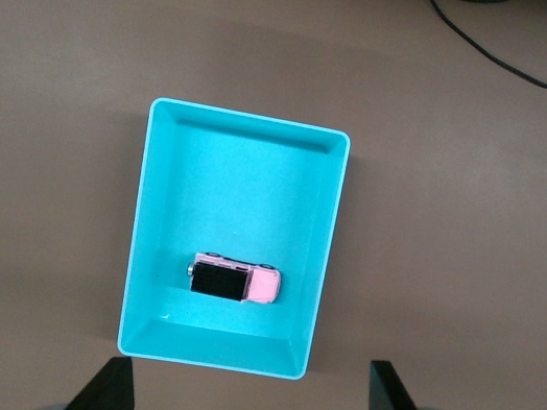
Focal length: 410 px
### Estimate how far from the lens the spot at [541, 259] is. [centimetres] Roughly is fine. Format: JSON
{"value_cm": 62}

### How far does the spot at [523, 307] lie from the point of view of this shot, in centimetres? Roughly is fine. Format: JSON
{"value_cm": 62}

### Distance, the spot at [205, 335] to the spot at [404, 103], in centimetres? Roughly is fine. Format: JSON
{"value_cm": 45}

### Work out how far the spot at [395, 333] is from the camera's viewpoint. [centimetres] Roughly is fine. Format: JSON
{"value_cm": 62}

### Less than 30 centimetres between the lens and the spot at [205, 335]? Format: JSON
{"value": false}

### How far off is the spot at [12, 18] from whoever took this picture, in centimetres? Roughly is fine. Format: JSON
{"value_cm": 57}

### How far apart, point to point, are the spot at [274, 184] and the spot at [541, 259], in centimetres? Roughly is fine. Format: JSON
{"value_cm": 43}

